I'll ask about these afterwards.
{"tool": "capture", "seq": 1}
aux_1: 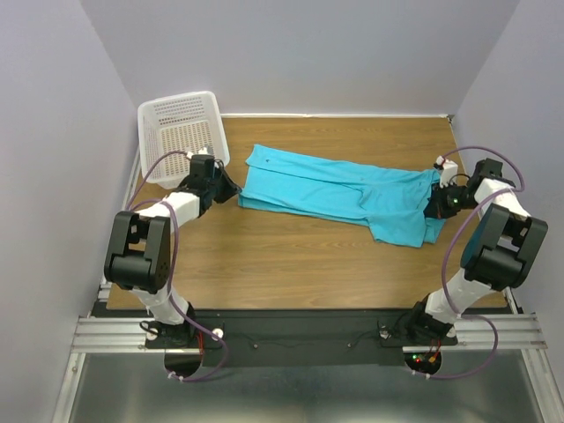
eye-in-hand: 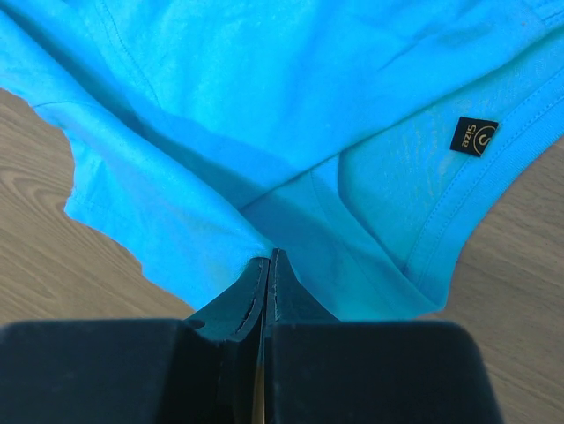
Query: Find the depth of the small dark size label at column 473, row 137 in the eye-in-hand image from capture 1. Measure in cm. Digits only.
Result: 15.7
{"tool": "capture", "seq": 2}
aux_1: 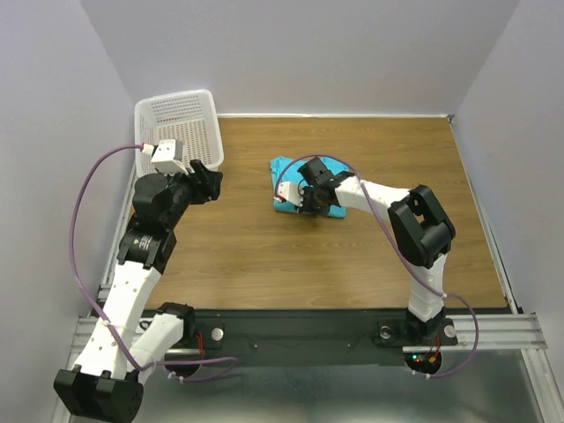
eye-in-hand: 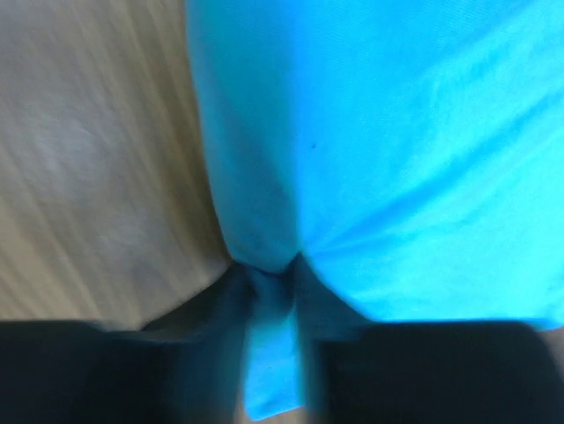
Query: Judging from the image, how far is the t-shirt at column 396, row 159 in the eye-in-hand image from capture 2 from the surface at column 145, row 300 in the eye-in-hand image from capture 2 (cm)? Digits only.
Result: 11.8
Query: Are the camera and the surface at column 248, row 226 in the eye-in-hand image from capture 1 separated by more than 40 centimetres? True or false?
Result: False
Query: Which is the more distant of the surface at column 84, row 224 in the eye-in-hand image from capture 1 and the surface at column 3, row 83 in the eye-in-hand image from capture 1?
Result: surface at column 84, row 224 in the eye-in-hand image from capture 1
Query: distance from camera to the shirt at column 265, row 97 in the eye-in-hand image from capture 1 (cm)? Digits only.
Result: 18.2
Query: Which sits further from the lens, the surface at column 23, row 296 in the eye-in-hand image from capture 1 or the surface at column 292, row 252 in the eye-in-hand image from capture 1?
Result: surface at column 23, row 296 in the eye-in-hand image from capture 1
